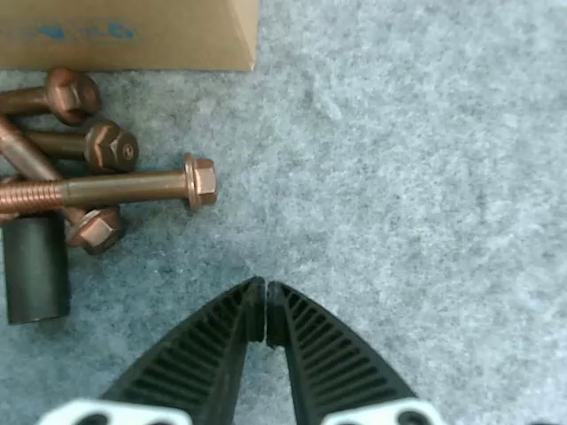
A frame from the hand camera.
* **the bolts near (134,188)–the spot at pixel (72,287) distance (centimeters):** 4.5
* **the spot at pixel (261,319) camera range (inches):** 4.7
